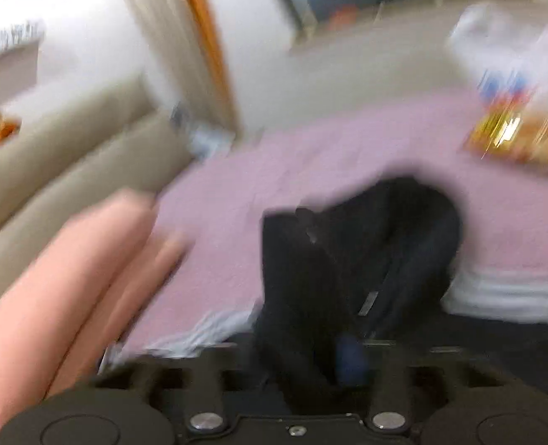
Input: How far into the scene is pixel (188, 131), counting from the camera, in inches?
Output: 76.8 in
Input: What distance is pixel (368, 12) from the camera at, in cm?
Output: 141.3 cm
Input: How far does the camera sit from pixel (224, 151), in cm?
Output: 147.0 cm
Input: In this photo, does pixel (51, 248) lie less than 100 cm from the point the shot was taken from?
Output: yes
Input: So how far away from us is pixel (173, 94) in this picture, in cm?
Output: 191.2 cm
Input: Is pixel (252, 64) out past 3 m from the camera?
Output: no
